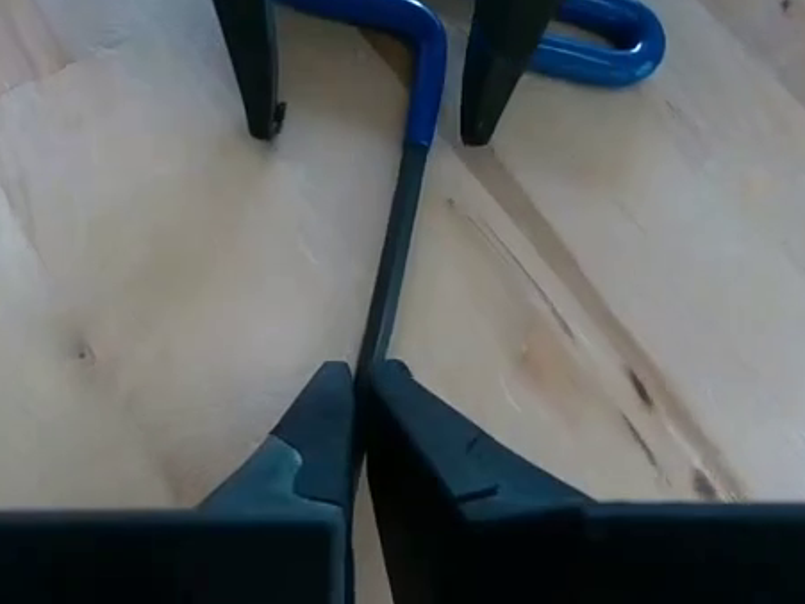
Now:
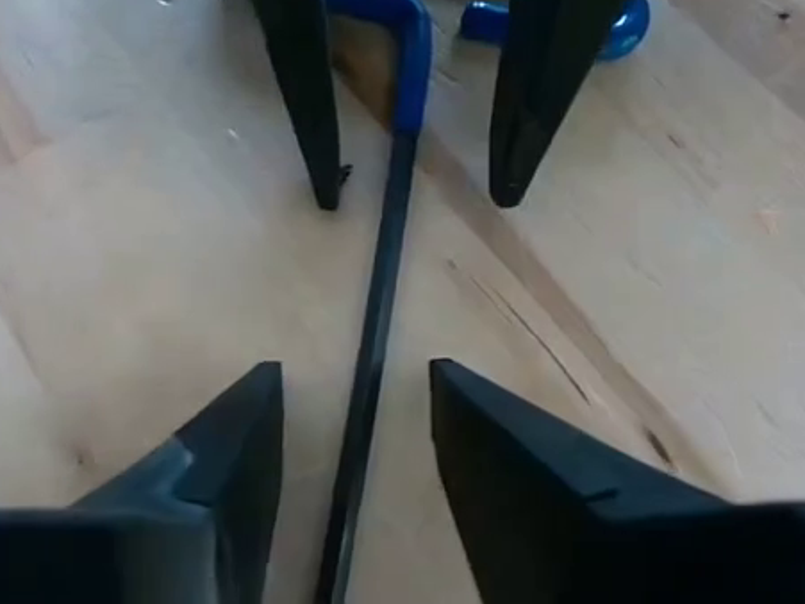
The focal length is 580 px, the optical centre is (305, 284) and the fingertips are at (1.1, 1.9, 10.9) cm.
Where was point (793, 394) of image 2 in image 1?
[771, 345]
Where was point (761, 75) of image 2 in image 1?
[761, 57]
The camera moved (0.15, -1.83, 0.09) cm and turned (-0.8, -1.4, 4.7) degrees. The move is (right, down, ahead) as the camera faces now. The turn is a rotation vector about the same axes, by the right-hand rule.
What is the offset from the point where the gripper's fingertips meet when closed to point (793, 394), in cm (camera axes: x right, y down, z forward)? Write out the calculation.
In image 1: (771, 345)
Lens distortion: small
With the camera's turn undone = (771, 345) rotated by (0.8, 1.4, -4.7) degrees = (798, 298)
Disparity in y = 298 - 394 = -96 px
Pixels from centre = 298 - 284 = 14 px
Depth = (focal length * move down - pixels from centre * move ahead) / disparity = (580 * (-1.83) - 14 * 0.09) / (-96) = (-1061.4 - 1.26) / (-96) = -1062.66 / (-96) = 11.1 cm
Right of the camera = (x - centre x) * depth / focal length = (793 - 305) * 11.1 / 580 = 9.3 cm
Down from the camera = (y - centre y) * depth / focal length = (394 - 284) * 11.1 / 580 = 2.1 cm
From the fingertips = (right, down, depth) - fingertips = (9.3, 2.1, 11.1) - (1.1, 1.9, 10.9) = (8.2, 0.2, 0.2) cm
If I closed now, would that point be between the fingertips? no
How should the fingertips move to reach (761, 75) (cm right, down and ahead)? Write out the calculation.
In image 1: (761, 57)
Lens distortion: small
With the camera's turn undone = (761, 57) rotated by (0.8, 1.4, -4.7) degrees = (766, 5)
Disparity in y = 5 - 75 = -70 px
Pixels from centre = 5 - 284 = -279 px
Depth = (focal length * move down - pixels from centre * move ahead) / disparity = (580 * (-1.83) - (-279) * 0.09) / (-70) = (-1061.4 - (-25.11)) / (-70) = -1036.29 / (-70) = 14.8 cm
Right of the camera ≈ 11.8 cm
Down from the camera ≈ -5.4 cm
From the fingertips = (right, down, depth) - fingertips = (11.8, -5.4, 14.8) - (1.1, 1.9, 10.9) = (10.7, -7.3, 3.9) cm
If I closed now, would that point be between the fingertips? no
